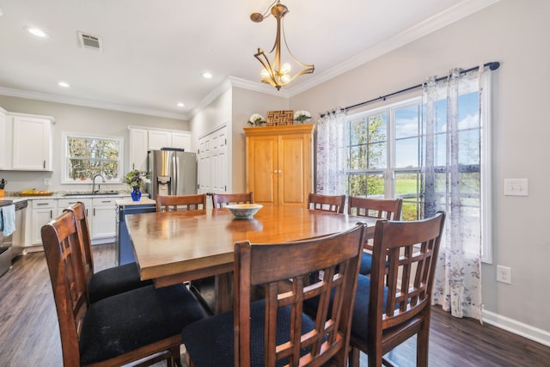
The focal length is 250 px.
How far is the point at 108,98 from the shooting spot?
15.1 ft

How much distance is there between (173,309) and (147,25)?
2.70 meters

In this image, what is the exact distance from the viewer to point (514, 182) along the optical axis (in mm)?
1882

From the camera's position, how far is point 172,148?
522cm

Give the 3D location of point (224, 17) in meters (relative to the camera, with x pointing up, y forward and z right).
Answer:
(1.59, 2.35, -0.48)

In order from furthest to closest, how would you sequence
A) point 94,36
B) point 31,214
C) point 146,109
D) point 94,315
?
point 146,109 → point 31,214 → point 94,36 → point 94,315

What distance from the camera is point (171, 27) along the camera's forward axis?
2.51 m

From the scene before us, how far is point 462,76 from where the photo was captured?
6.93 feet

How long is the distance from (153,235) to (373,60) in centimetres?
301

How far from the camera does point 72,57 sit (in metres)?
3.09

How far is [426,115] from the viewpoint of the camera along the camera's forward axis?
2.34m

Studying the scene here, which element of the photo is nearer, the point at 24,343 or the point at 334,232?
the point at 334,232

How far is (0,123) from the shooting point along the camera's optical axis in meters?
3.72

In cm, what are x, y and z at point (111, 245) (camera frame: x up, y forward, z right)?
(-112, 443, -296)

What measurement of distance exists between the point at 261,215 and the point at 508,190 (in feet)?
6.33

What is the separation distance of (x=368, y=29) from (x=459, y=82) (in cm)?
103

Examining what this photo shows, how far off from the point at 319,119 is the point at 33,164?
4797 mm

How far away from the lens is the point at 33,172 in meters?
4.34

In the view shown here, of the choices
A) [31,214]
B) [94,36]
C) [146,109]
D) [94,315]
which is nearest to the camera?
[94,315]

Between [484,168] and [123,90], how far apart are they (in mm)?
5060

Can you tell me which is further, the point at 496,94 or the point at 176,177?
the point at 176,177

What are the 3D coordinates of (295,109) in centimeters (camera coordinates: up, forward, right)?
(124, 412, 34)

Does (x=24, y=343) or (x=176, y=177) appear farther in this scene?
(x=176, y=177)
